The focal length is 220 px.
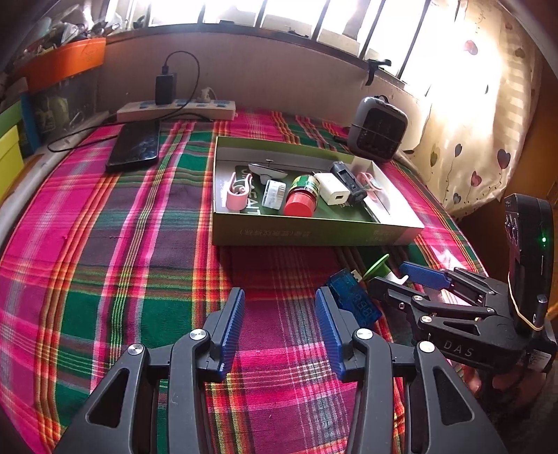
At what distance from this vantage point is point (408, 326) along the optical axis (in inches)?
6.44

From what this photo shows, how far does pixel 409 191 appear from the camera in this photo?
38.0 cm

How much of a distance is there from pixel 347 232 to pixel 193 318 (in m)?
0.151

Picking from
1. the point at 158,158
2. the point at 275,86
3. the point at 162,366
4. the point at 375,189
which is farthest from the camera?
the point at 275,86

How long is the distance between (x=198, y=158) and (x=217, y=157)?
0.084 ft

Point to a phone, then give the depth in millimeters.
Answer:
(134, 147), 240 millimeters

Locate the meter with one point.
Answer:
[353,300]

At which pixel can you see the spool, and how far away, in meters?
(379, 267), 0.174 meters

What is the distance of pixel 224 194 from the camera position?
0.221m

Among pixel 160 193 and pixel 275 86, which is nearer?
pixel 160 193

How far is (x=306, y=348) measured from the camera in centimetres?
13.5

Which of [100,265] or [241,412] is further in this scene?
[100,265]

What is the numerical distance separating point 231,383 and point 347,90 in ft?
2.091

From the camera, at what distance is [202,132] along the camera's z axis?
0.325m

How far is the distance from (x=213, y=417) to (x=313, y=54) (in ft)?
2.099

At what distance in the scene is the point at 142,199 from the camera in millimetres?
193

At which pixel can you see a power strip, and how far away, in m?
(173,107), 0.342 m

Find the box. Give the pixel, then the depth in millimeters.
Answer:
(314, 236), 189 millimeters

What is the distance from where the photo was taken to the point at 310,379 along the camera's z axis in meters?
0.118

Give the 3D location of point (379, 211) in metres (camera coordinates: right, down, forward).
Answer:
(0.142, -0.023, 0.281)

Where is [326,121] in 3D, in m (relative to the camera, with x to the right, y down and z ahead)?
(0.131, -0.296, 0.541)

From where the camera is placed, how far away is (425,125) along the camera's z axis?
19.45 inches
